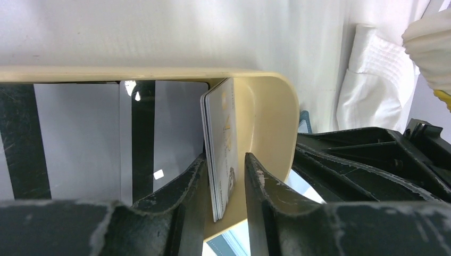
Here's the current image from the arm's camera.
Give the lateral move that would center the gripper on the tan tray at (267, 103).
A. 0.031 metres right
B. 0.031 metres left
A.
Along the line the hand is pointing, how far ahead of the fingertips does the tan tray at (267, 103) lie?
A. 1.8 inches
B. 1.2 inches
A.
